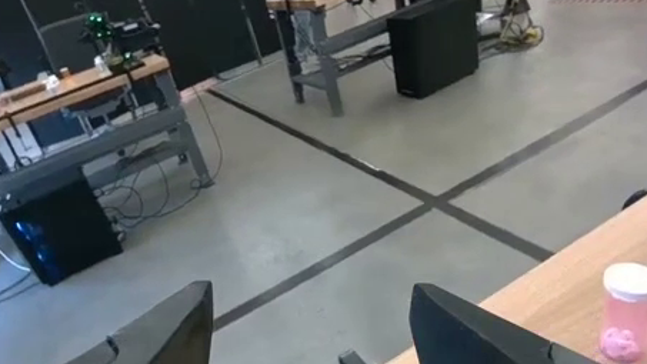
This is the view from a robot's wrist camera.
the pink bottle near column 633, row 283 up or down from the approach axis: down
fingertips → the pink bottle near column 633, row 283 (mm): 245
